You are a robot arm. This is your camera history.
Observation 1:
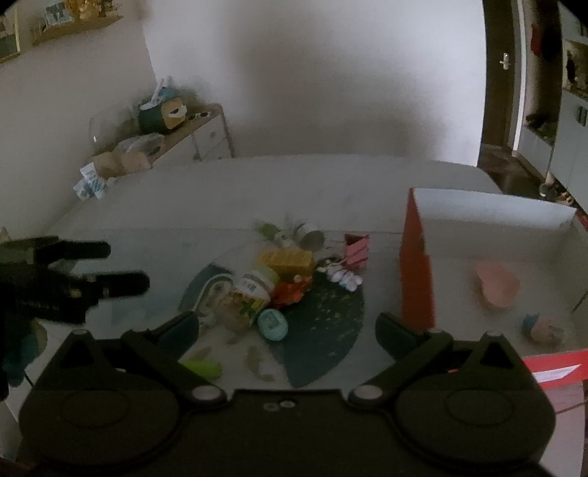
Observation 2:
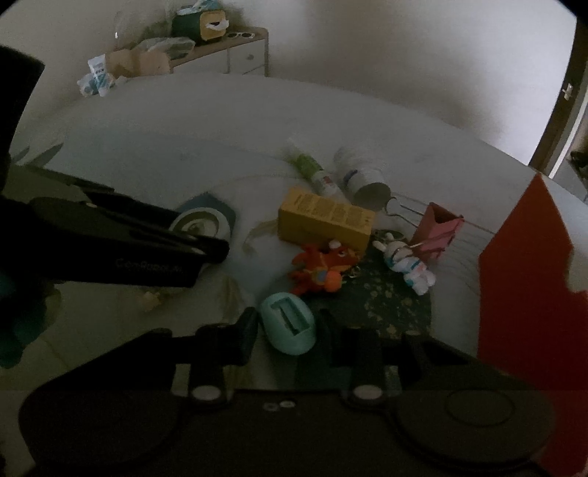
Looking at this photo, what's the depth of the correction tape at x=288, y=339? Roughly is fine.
13cm
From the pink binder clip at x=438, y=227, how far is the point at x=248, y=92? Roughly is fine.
43cm
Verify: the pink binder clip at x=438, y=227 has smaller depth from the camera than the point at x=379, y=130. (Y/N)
Y
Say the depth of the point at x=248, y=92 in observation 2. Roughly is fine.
45cm
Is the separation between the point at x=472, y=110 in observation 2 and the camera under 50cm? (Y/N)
N
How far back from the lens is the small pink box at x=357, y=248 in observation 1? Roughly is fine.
33cm
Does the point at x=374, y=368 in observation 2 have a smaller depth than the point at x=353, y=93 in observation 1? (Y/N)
Y
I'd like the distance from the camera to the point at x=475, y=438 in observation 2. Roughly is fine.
4cm
